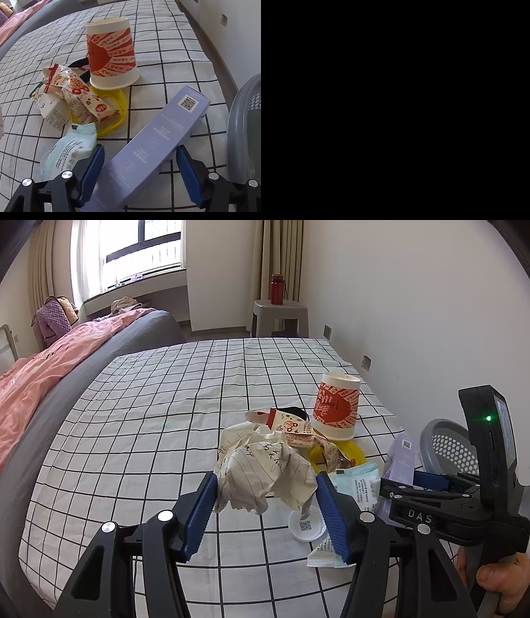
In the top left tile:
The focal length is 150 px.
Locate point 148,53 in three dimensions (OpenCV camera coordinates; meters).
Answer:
(0.030, -0.091, 0.237)

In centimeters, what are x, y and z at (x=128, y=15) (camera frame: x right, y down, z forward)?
(-1.0, -24.9, 34.7)

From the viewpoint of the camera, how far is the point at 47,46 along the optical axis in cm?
34.7

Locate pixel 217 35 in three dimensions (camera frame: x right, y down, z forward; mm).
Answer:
(534, -453, 709)

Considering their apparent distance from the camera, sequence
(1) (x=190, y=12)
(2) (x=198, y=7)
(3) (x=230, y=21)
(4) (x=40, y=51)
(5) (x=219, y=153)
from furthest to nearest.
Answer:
(1) (x=190, y=12) → (2) (x=198, y=7) → (3) (x=230, y=21) → (4) (x=40, y=51) → (5) (x=219, y=153)

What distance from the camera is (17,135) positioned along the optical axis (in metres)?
0.196

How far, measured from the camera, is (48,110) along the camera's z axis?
175 mm

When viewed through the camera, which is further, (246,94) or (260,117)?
(260,117)

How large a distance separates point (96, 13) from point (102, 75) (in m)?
0.375

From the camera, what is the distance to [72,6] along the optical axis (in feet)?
2.883

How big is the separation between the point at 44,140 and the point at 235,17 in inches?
33.38

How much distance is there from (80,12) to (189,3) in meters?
1.117

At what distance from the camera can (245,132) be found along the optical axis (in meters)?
0.111

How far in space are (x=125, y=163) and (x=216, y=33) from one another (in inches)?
37.47

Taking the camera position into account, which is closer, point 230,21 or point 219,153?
point 219,153

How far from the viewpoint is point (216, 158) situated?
0.127 metres

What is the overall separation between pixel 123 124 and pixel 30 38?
1.942 ft

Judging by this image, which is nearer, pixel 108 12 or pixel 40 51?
pixel 40 51

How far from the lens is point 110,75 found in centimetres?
16.8

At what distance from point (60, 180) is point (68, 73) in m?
0.148

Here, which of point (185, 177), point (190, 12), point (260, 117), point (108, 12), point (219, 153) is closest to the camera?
point (185, 177)

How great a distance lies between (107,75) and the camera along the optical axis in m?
0.168

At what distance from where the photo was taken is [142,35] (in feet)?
0.898
